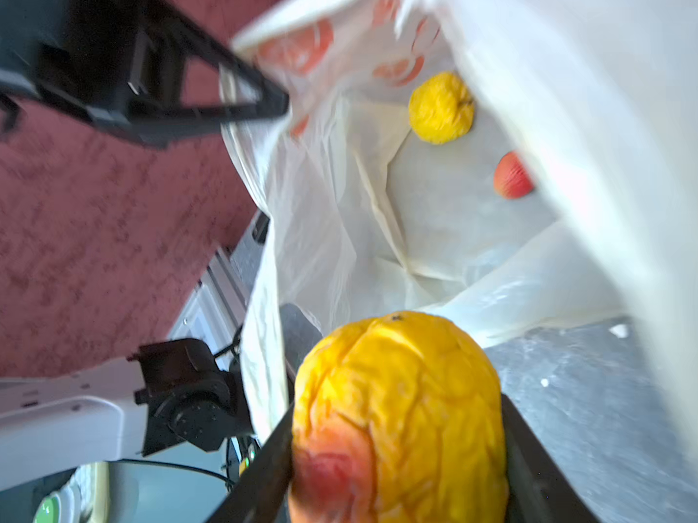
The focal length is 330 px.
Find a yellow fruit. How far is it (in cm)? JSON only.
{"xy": [397, 447], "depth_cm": 6.6}
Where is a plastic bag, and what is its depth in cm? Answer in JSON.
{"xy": [394, 231], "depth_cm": 37.2}
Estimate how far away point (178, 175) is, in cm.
51.8
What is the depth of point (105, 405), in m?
0.254
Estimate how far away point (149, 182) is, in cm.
49.8
